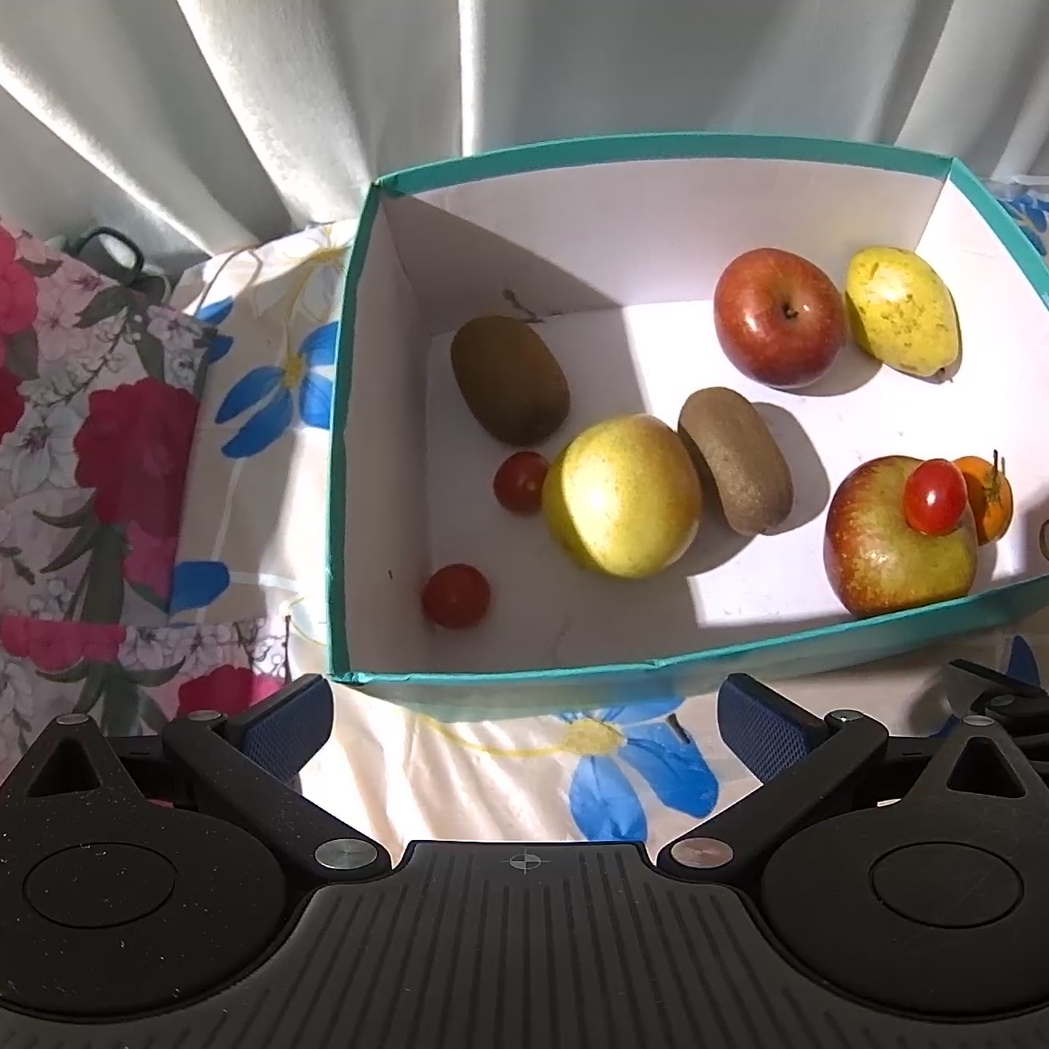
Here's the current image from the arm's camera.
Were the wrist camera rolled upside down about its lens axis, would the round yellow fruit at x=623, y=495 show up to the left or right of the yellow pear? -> right
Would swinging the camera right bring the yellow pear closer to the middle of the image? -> yes
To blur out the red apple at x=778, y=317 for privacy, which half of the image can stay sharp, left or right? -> left
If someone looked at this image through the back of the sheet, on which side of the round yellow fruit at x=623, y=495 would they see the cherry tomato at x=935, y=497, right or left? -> left
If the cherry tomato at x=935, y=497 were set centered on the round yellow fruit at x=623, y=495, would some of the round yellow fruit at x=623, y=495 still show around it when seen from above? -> yes
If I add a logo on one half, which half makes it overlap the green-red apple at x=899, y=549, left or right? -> right
